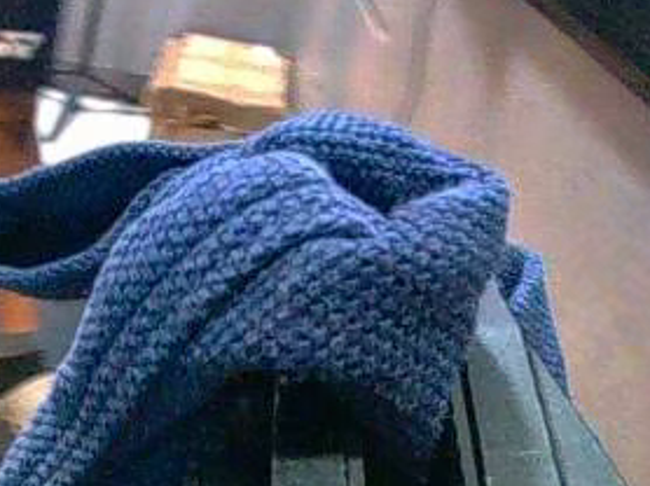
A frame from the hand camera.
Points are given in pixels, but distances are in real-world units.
Operator: Estimate the distance that separates the point at (270, 349) and the point at (43, 176). Tell me briefly.
Robot: 5 cm
Operator: Estimate the distance that separates the point at (450, 174) and the point at (524, 410). Tell me briefly.
Robot: 2 cm
Operator: Estimate the distance that separates the point at (211, 160) and the point at (562, 463). Tell me briefly.
Robot: 4 cm
Operator: How far back from the lens is the point at (562, 463)? Tell me briefly.
Robot: About 8 cm from the camera.
Operator: Depth reading at the point at (270, 349)? Tell me briefly.
Robot: Somewhere near 7 cm.
Operator: Is the point at (211, 160) at less than 3.5 cm from the camera? (Y/N)
Robot: N
Operator: The point at (43, 176) is how far from the camera? Tell me briefly.
Robot: That's 11 cm.
Operator: The point at (29, 262) or the point at (450, 174): which one is farther away from the camera? Tell me briefly.
Robot: The farther one is the point at (29, 262).
